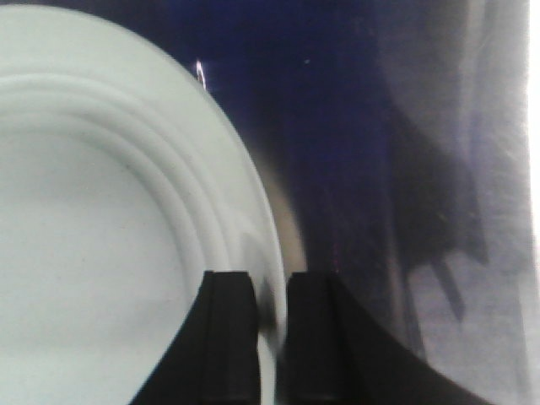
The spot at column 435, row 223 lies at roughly 14.0 centimetres from the camera.
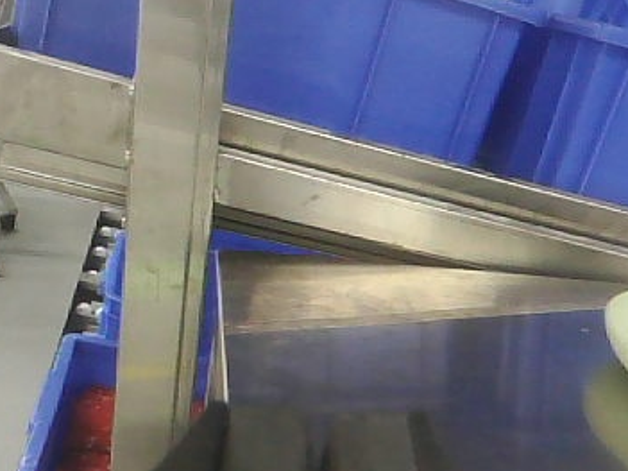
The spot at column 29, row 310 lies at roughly 231.1 centimetres from the camera.
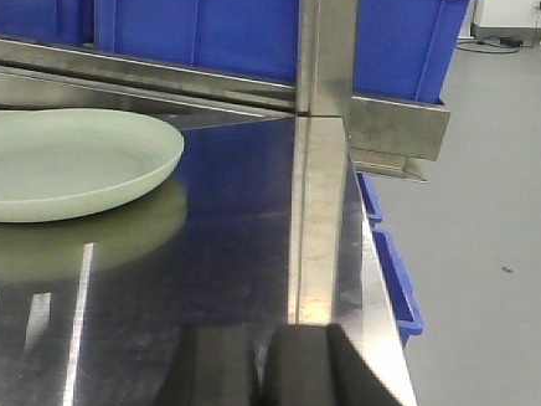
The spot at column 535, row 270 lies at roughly 185.4 centimetres from the camera.
